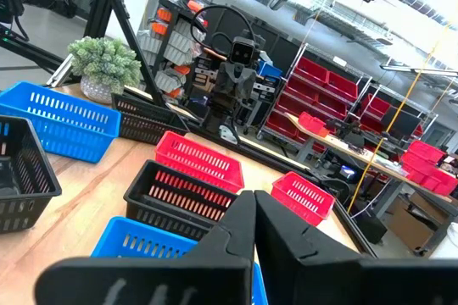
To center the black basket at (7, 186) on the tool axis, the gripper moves 25.0cm to the left and 8.1cm down.
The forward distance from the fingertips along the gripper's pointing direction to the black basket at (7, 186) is 16.8cm.
